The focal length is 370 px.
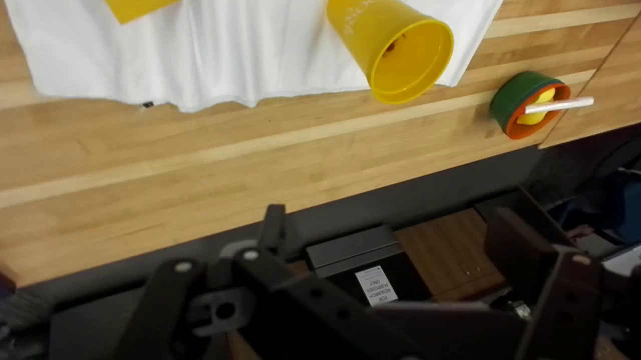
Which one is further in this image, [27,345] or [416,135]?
[27,345]

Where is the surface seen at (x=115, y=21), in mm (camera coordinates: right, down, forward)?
(-177, -137, 317)

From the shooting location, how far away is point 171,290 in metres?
0.098

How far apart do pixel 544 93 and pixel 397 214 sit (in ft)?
8.025

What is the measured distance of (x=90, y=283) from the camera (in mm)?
2125

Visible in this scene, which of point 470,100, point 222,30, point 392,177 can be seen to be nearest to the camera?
point 222,30

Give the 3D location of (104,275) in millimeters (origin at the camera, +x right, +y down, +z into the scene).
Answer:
(-1253, 554, 2125)

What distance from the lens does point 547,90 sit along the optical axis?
60.0 cm

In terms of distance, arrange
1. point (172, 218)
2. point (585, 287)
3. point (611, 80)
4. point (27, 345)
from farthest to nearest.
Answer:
1. point (27, 345)
2. point (611, 80)
3. point (172, 218)
4. point (585, 287)

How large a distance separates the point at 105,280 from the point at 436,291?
7.097 ft

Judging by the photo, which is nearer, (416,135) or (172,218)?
(172,218)

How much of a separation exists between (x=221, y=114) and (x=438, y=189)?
277.3 cm

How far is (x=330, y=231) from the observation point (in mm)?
2790

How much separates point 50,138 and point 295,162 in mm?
302

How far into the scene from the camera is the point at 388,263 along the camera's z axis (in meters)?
2.814

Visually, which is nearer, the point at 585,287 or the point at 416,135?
the point at 585,287

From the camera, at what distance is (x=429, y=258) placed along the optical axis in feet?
9.311

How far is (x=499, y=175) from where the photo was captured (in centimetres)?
320.1

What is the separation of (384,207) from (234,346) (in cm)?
143.8

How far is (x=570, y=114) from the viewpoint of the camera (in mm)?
851

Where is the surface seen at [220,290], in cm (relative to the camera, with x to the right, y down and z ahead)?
(-3.0, 3.3, 10.8)

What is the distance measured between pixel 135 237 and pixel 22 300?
205.1cm

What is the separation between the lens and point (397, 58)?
1.279ft
